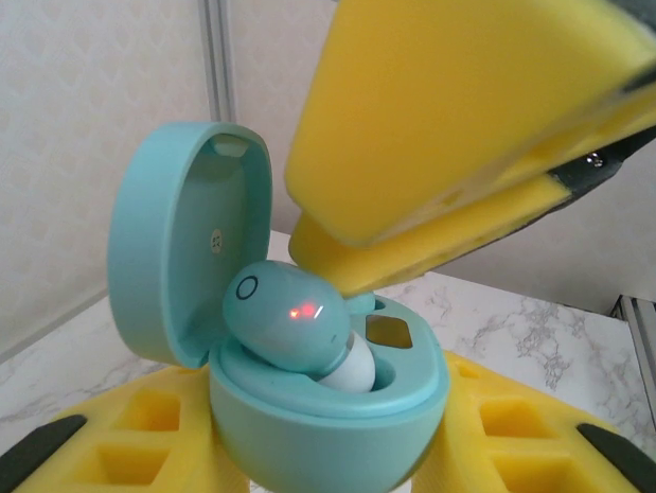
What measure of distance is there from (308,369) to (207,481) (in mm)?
23

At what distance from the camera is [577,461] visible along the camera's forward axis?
0.190ft

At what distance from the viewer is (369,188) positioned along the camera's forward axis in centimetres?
5.1

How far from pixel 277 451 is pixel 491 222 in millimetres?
59

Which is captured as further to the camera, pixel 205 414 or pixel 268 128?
pixel 268 128

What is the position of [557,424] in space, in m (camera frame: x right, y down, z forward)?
(0.037, 0.029, 0.066)

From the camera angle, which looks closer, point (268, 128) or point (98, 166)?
point (98, 166)

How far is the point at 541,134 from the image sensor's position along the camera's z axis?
0.138 ft

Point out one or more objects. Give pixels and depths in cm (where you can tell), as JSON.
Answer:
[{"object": "lid", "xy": [185, 239]}, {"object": "round teal charging case", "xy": [329, 429], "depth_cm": 5.9}]

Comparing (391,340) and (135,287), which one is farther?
(391,340)

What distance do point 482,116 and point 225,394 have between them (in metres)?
0.054

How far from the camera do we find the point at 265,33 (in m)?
0.696

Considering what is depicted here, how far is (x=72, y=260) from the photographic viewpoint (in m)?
0.587

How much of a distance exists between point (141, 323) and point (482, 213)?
0.066m

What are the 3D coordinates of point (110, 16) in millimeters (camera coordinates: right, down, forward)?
(-292, -308, 549)

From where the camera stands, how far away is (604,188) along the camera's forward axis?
0.583 metres

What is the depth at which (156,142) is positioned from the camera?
0.215 ft

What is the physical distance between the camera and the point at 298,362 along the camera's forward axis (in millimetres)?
65
